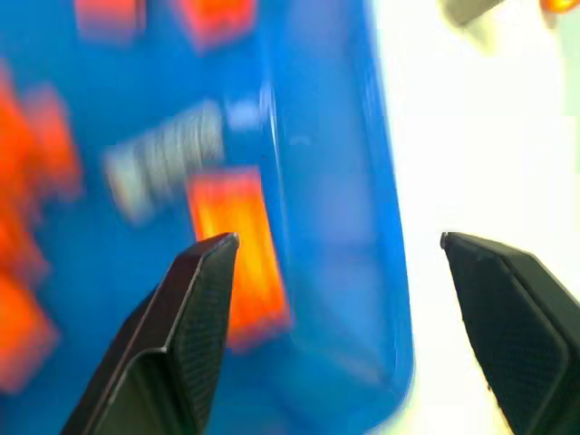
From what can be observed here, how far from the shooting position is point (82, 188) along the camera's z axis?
122 mm

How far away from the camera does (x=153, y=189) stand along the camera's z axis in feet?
0.448

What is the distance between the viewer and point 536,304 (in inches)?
2.47

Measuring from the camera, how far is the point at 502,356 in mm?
71

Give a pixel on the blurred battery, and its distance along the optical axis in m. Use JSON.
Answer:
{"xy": [168, 167], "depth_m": 0.141}

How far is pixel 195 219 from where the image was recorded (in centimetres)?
14.4

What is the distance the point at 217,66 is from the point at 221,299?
118 millimetres

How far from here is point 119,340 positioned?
2.31 inches

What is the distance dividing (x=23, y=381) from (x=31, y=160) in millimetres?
67

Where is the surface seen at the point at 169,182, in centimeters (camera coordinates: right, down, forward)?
(-4.6, -1.4, 14.0)

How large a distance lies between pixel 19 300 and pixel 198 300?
75 mm

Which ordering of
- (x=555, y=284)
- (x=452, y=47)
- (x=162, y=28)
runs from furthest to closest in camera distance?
(x=452, y=47) → (x=162, y=28) → (x=555, y=284)

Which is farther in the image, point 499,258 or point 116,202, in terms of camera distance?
point 116,202

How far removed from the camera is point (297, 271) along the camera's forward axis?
16.5 cm

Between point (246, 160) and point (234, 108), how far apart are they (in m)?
0.025

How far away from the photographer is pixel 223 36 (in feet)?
0.538

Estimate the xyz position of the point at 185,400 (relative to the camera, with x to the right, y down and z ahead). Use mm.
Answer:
(-17, 31, 61)

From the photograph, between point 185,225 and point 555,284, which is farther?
point 185,225
